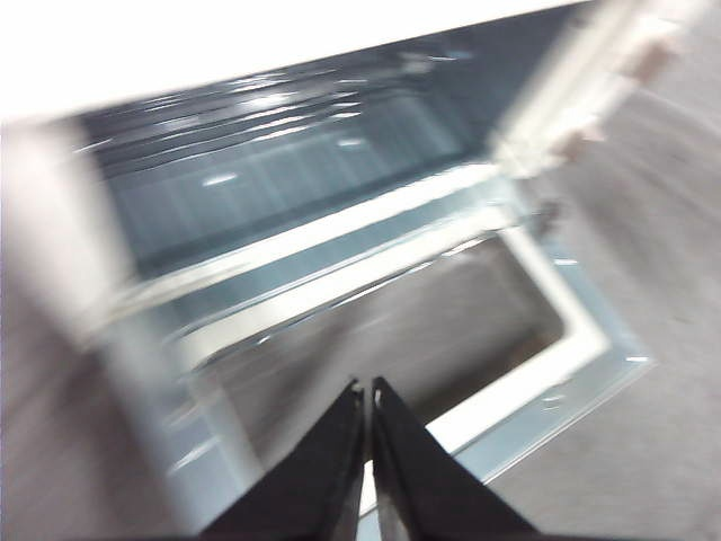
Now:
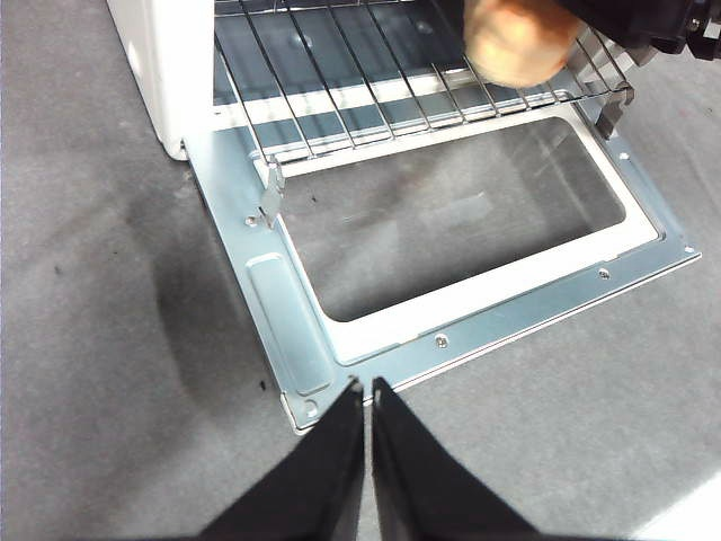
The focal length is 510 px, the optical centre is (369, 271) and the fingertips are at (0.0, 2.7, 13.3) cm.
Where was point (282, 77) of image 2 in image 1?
[201, 235]
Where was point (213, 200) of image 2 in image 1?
[132, 398]
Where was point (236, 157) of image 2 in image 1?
[153, 343]
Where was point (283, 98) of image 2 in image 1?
[199, 265]
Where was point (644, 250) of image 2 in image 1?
[593, 368]
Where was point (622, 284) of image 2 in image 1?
[573, 412]
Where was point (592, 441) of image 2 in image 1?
out of view
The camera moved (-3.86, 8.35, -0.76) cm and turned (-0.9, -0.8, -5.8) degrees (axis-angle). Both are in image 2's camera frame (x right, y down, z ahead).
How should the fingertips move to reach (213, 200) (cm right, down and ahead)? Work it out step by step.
In image 1: (132, 398)
Lens distortion: small
With the camera's turn undone = (132, 398) rotated by (0.9, 0.8, 5.8) degrees = (130, 365)
Disparity in y = 365 − 200 = 165 px
Pixels from centre = 365 − 271 = 94 px
Depth = (focal length × move down − pixels from centre × move ahead) ÷ disparity = (510 × 8.35 − 94 × (-0.76)) ÷ 165 = (4258.5 − (-71.44)) ÷ 165 = 4329.94 ÷ 165 = 26.2 cm
Right of the camera = (x − centre x) × depth ÷ focal length = (213 − 369) × 26.2 ÷ 510 = -8.0 cm
Down from the camera = (y − centre y) × depth ÷ focal length = (200 − 271) × 26.2 ÷ 510 = -3.6 cm
Offset = (right, down, depth) − fingertips = (-8.0, -3.6, 26.2) − (0.0, 2.7, 13.3) = (-8.0, -6.3, 12.9) cm
If I closed now, would that point be between the fingertips? no
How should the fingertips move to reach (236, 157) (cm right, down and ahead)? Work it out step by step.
In image 1: (153, 343)
Lens distortion: small
With the camera's turn undone = (153, 343) rotated by (0.9, 0.8, 5.8) degrees = (156, 313)
Disparity in y = 313 − 157 = 156 px
Pixels from centre = 313 − 271 = 42 px
Depth = (focal length × move down − pixels from centre × move ahead) ÷ disparity = (510 × 8.35 − 42 × (-0.76)) ÷ 156 = (4258.5 − (-31.92)) ÷ 156 = 4290.42 ÷ 156 = 27.5 cm
Right of the camera = (x − centre x) × depth ÷ focal length = (236 − 369) × 27.5 ÷ 510 = -7.2 cm
Down from the camera = (y − centre y) × depth ÷ focal length = (157 − 271) × 27.5 ÷ 510 = -6.1 cm
Offset = (right, down, depth) − fingertips = (-7.2, -6.1, 27.5) − (0.0, 2.7, 13.3) = (-7.2, -8.8, 14.2) cm
If I closed now, would that point be between the fingertips? no
